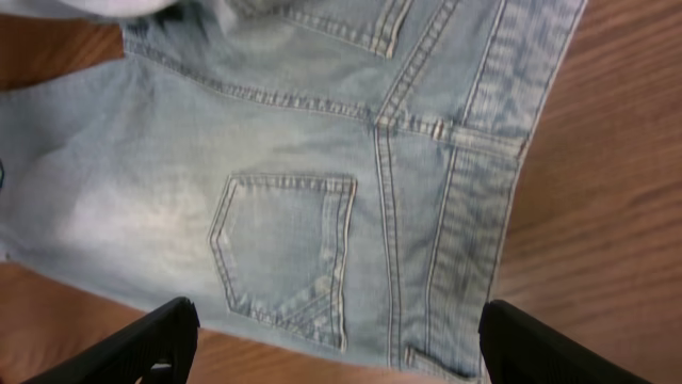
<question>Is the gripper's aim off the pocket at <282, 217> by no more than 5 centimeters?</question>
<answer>no</answer>
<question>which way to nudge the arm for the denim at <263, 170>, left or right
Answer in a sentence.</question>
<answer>To line up with the denim at <263, 170>, the gripper must shift left.</answer>
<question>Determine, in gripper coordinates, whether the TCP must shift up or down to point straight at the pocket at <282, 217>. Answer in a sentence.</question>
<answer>For pointing at the pocket at <282, 217>, the required vertical shift in gripper coordinates is down.</answer>
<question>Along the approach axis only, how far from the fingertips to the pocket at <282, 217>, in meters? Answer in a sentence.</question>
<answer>For the fingertips to be even with the pocket at <282, 217>, the arm must advance 0.173 meters.</answer>
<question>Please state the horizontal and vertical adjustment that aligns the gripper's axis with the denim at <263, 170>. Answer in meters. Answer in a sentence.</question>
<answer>In the end effector's frame, pointing the fingers straight at the denim at <263, 170> calls for a shift of 0.061 meters to the left and 0.029 meters down.</answer>
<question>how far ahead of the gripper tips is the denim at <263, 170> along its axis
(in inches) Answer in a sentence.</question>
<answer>The denim at <263, 170> lies ahead of the gripper tips, along the gripper axis, by 7.4 inches.</answer>
